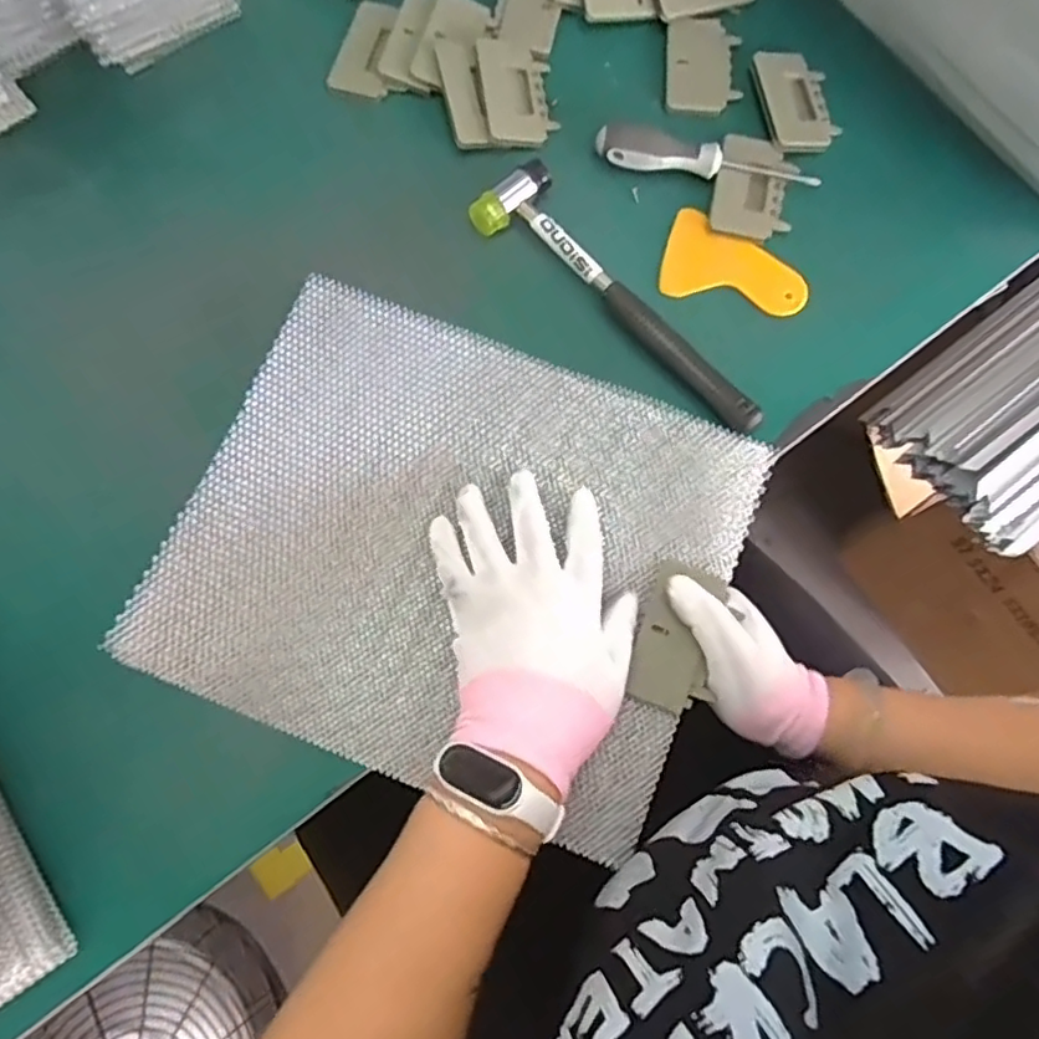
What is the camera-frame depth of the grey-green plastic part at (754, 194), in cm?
52.2
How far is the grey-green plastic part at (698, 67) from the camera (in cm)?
55.2
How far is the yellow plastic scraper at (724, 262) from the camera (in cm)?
51.1
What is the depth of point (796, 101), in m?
0.54
